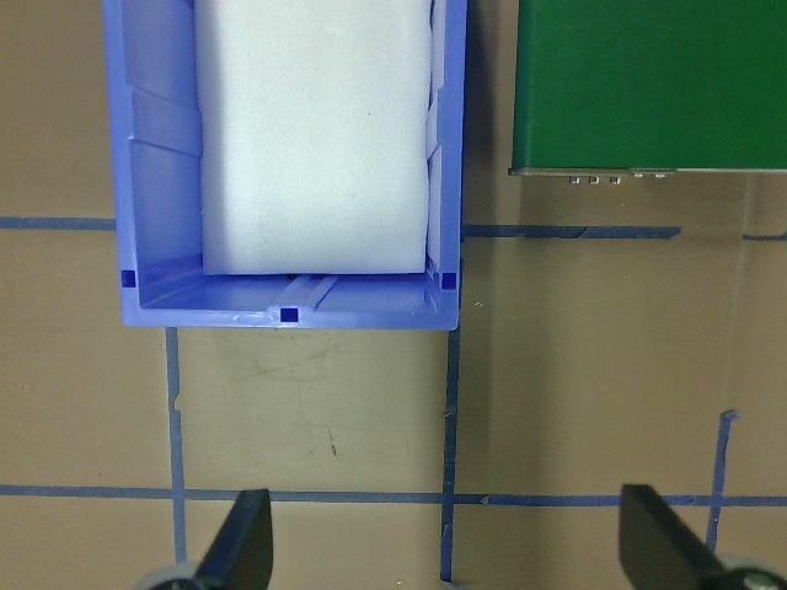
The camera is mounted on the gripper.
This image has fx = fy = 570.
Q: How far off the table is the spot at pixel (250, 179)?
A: Around 3.6 cm
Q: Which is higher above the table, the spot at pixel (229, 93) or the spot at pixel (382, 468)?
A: The spot at pixel (229, 93)
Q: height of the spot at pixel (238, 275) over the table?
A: Around 3.6 cm
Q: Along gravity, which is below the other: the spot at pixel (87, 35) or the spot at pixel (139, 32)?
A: The spot at pixel (87, 35)
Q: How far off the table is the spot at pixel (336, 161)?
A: Around 3.3 cm
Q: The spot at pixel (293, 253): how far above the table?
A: Around 3.6 cm
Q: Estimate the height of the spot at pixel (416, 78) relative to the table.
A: Around 3.3 cm
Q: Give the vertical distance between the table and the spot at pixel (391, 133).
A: Around 3.3 cm
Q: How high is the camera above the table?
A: Around 46.7 cm
